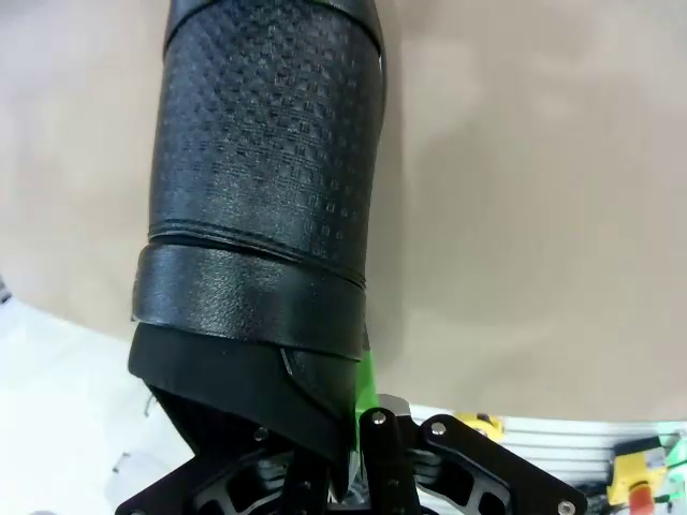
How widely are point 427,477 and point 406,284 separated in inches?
4.46

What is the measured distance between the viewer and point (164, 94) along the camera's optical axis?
0.329 ft

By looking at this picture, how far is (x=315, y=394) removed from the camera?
0.091 m

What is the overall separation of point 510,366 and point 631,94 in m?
0.158

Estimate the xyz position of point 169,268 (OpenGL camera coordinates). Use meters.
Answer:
(-0.042, -0.001, -0.087)

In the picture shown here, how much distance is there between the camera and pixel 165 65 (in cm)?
10.3

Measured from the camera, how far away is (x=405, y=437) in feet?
0.323

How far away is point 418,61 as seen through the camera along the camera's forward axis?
142mm

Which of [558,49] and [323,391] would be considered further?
[558,49]

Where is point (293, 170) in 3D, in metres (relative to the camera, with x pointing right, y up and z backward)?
(-0.012, 0.023, -0.091)

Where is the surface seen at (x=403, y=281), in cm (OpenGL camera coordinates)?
(3.0, -0.9, -19.7)

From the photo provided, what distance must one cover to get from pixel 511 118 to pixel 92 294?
0.339 m

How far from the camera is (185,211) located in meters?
0.089

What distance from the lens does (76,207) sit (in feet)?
0.802

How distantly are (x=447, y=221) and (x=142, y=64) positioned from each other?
0.181 m

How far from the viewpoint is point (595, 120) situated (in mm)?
130

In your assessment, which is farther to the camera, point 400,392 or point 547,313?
point 400,392

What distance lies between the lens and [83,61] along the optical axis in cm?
18.0

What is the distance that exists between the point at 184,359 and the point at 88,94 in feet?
0.690

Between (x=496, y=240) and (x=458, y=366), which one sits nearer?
(x=496, y=240)

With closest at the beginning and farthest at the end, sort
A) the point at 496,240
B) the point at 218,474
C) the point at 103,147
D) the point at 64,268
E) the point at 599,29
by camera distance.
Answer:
the point at 218,474
the point at 599,29
the point at 496,240
the point at 103,147
the point at 64,268

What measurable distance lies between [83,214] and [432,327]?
0.258 m

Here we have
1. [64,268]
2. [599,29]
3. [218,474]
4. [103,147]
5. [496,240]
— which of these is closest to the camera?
[218,474]
